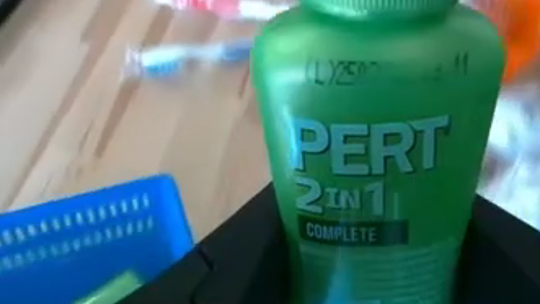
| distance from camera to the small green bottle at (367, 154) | 0.074 m |
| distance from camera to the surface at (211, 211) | 0.412 m |
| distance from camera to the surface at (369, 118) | 0.071 m |
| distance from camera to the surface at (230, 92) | 0.487 m |
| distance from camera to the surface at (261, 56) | 0.078 m |
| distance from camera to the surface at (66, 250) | 0.361 m |
